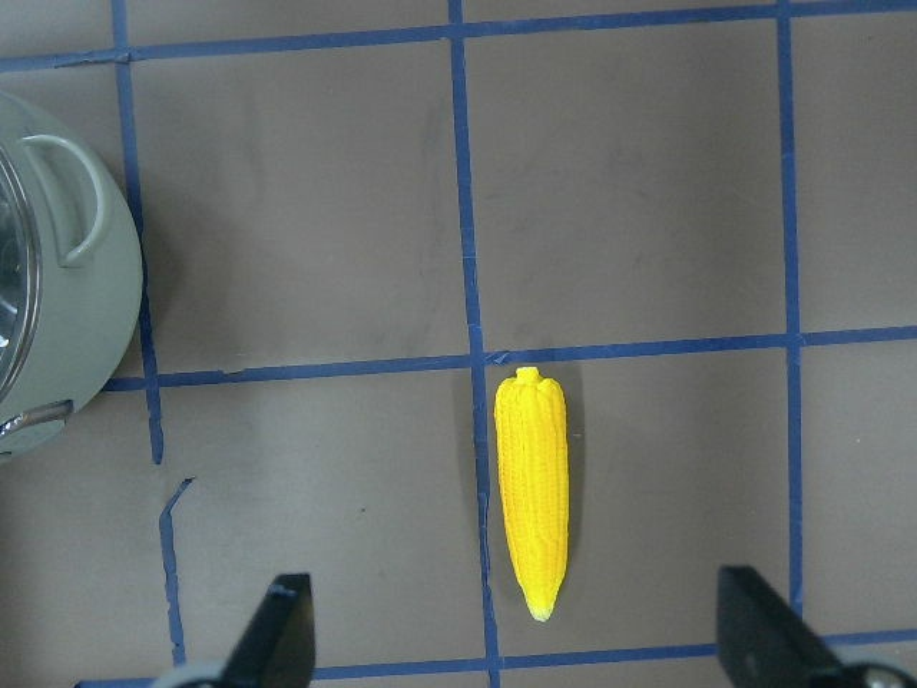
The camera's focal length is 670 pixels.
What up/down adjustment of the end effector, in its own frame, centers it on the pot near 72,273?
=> 0.076m up
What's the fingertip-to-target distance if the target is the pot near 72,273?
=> approximately 0.337m
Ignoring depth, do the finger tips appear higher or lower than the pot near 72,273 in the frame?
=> lower
